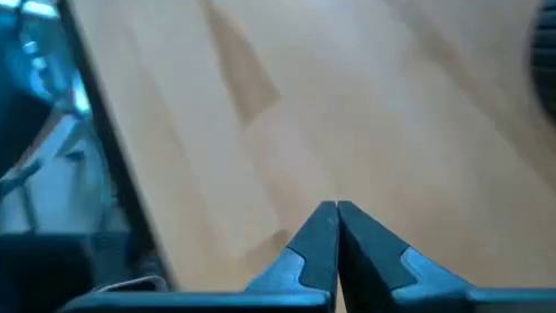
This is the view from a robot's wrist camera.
Work out how far the surface at (459, 151) is from the camera's viewpoint. [millimeters]
Answer: 172 mm.
camera to the surface at (147, 39) distance pls
[millimeters]
Answer: 299 mm.
Less than 400 mm between the lens and the surface at (116, 245)?
Answer: Yep.
Depth of the surface at (325, 116) from the viewer (millimeters)?
Answer: 211 mm.
Range to the surface at (240, 176) (millimeters)?
Answer: 236 mm.
